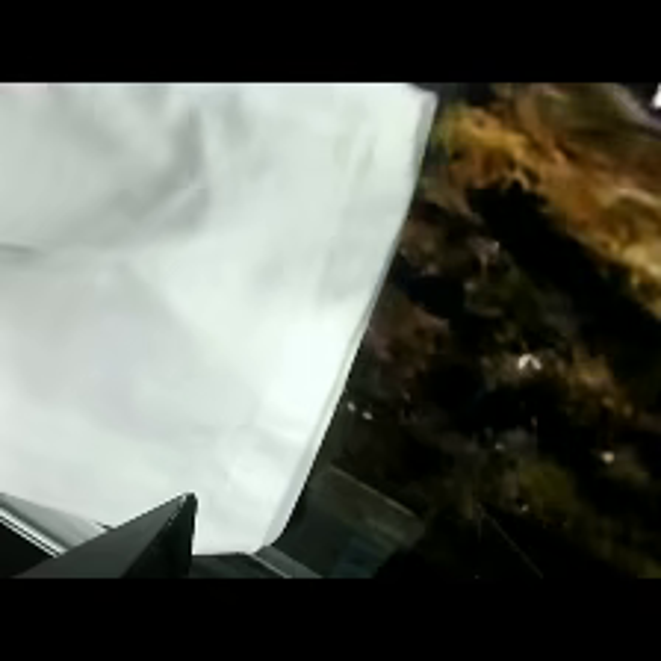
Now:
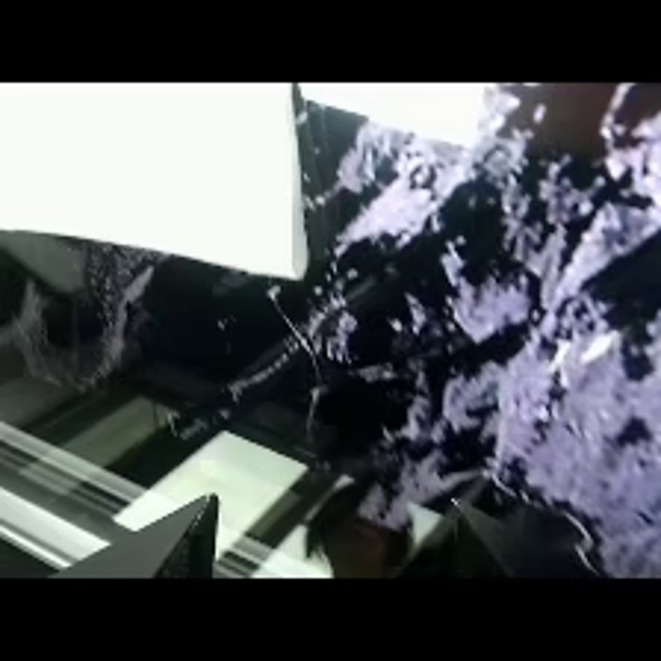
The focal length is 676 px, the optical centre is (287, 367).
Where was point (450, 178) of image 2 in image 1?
out of view
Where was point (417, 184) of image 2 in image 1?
out of view
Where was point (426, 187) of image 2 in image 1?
out of view
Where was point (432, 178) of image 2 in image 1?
out of view
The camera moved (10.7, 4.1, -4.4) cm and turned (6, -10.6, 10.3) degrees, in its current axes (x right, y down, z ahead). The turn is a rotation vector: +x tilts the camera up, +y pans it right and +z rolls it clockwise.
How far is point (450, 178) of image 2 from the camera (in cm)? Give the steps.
Match in image 1: out of view, so can't triangulate
Depth by eye ≈ 21.6 cm
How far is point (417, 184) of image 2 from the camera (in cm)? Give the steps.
Match in image 1: out of view, so can't triangulate
Depth by eye ≈ 22.2 cm
